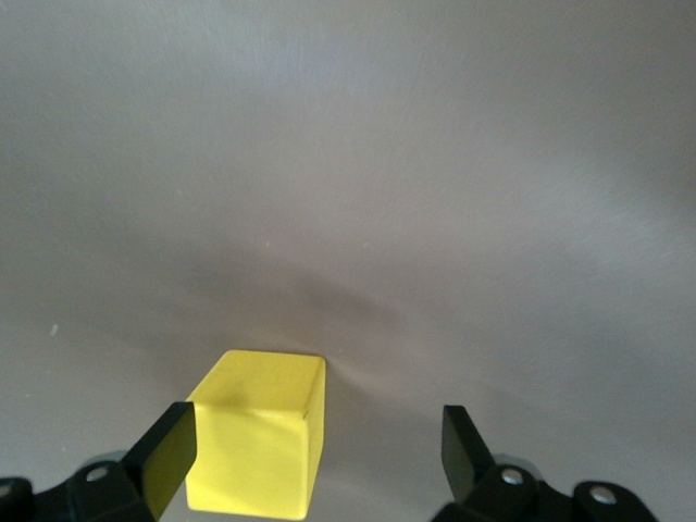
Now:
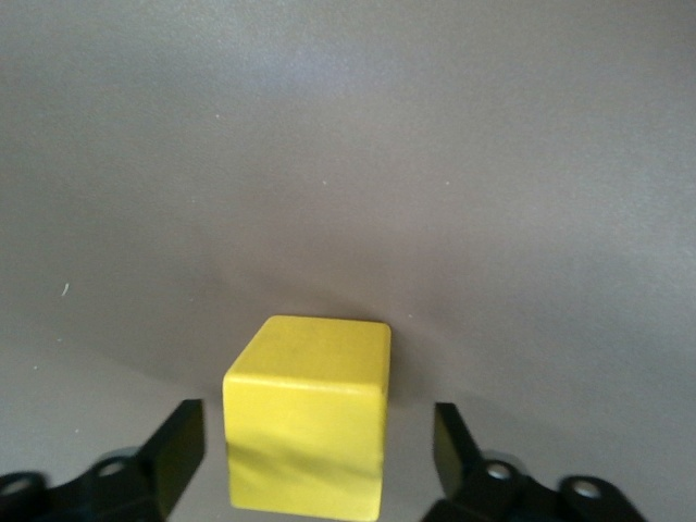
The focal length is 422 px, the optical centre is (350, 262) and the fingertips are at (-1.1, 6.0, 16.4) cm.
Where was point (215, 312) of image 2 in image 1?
[181, 347]
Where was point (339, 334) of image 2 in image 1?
[280, 367]
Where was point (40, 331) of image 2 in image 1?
[32, 364]
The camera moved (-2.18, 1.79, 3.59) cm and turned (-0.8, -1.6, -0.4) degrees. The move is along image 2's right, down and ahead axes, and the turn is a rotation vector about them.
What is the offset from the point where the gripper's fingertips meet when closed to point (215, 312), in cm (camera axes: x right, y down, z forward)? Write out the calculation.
Same point in image 1: (181, 347)
Lens distortion: small
Corrected for the turn = (181, 347) rotated by (0.8, 1.6, 0.4) degrees = (194, 339)
Disparity in y = 339 - 312 = 27 px
Pixels from centre = 339 - 262 = 77 px
Depth = (focal length * move down - pixels from centre * move ahead) / disparity = (422 * 1.79 - 77 * 3.59) / 27 = (755.38 - 276.43) / 27 = 478.95 / 27 = 17.7 cm
Right of the camera = (x - centre x) * depth / focal length = (215 - 350) * 17.7 / 422 = -5.7 cm
Down from the camera = (y - centre y) * depth / focal length = (312 - 262) * 17.7 / 422 = 2.1 cm
From the fingertips = (right, down, depth) - fingertips = (-5.7, 2.1, 17.7) - (-1.1, 6.0, 16.4) = (-4.6, -3.9, 1.3) cm
Would the fingertips close on that exact spot? no
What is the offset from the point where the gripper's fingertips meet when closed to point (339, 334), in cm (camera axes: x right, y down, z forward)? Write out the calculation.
Same point in image 1: (280, 367)
Lens distortion: small
Corrected for the turn = (280, 367) rotated by (0.8, 1.6, 0.4) degrees = (292, 360)
Disparity in x = 292 - 339 = -47 px
Pixels from centre = 292 - 350 = -58 px
Depth = (focal length * move right - pixels from centre * move ahead) / disparity = (422 * (-2.18) - (-58) * 3.59) / (-47) = (-919.96 - (-208.22)) / (-47) = -711.74 / (-47) = 15.1 cm
Right of the camera = (x - centre x) * depth / focal length = (339 - 350) * 15.1 / 422 = -0.4 cm
Down from the camera = (y - centre y) * depth / focal length = (334 - 262) * 15.1 / 422 = 2.6 cm
From the fingertips = (right, down, depth) - fingertips = (-0.4, 2.6, 15.1) - (-1.1, 6.0, 16.4) = (0.7, -3.4, -1.3) cm
Would the fingertips close on that exact spot? no
